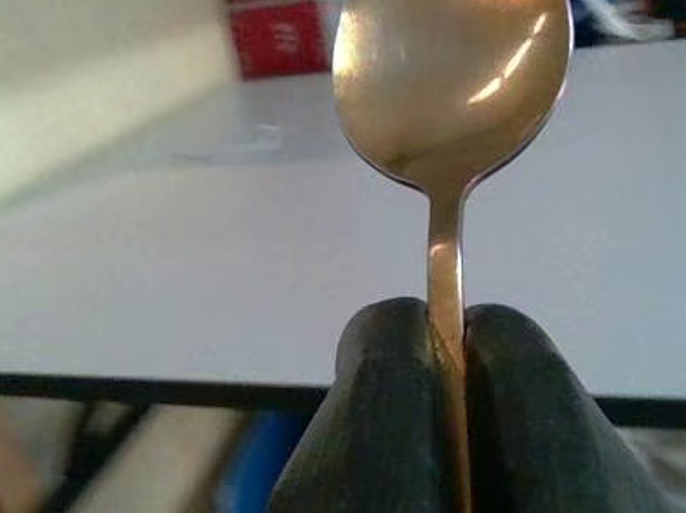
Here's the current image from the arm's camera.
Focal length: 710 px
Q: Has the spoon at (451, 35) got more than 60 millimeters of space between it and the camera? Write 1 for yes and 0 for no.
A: 1
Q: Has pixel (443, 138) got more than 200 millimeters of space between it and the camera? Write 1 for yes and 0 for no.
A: 0
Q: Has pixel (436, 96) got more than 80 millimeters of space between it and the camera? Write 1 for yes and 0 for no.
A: 1
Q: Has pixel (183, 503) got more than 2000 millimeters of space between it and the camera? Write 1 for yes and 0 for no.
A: 0
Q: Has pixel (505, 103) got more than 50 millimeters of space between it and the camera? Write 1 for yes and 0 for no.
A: 1
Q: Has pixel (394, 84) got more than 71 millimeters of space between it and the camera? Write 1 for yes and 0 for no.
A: 1
